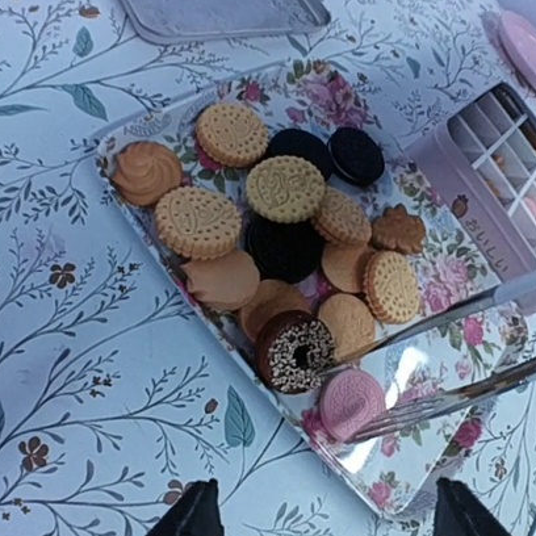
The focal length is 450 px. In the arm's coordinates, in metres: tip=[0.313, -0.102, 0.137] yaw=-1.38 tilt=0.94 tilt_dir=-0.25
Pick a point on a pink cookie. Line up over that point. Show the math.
Pink cookie: pixel (348, 401)
Going straight down, the gripper lands at: (190, 466)
Gap right in the picture ≈ 0.089 m
Gap up in the picture ≈ 0.039 m
Picture right, in the arm's axes = (cos(yaw), sin(yaw)) = (cos(-1.38), sin(-1.38)) = (0.190, -0.982)
Picture up, in the arm's axes = (-sin(yaw), cos(yaw)) = (0.982, 0.190)
Move = gap right × picture right + gap up × picture up = 0.089 × (0.190, -0.982) + 0.039 × (0.982, 0.190) = (0.055, -0.080) m
Target = tip + move = (0.313, -0.102) + (0.055, -0.080) = (0.368, -0.182) m
Length of the move = √(0.055² + (-0.080)²) = 0.097 m
Already lined up (within 0.02 m)? 0.097 ≥ 0.02, so no
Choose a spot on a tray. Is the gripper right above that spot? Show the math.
Tray: pixel (452, 276)
Going straight down, the gripper lands at: (190, 466)
Gap right in the picture ≈ 0.192 m
Gap up in the picture ≈ 0.138 m
Picture right, in the arm's axes = (cos(yaw), sin(yaw)) = (cos(-1.38), sin(-1.38)) = (0.190, -0.982)
Picture up, in the arm's axes = (-sin(yaw), cos(yaw)) = (0.982, 0.190)
Move = gap right × picture right + gap up × picture up = 0.192 × (0.190, -0.982) + 0.138 × (0.982, 0.190) = (0.172, -0.162) m
Target = tip + move = (0.313, -0.102) + (0.172, -0.162) = (0.485, -0.264) m
Length of the move = √(0.172² + (-0.162)²) = 0.236 m
Lined up (within 0.02 m)? 0.236 ≥ 0.02, so no
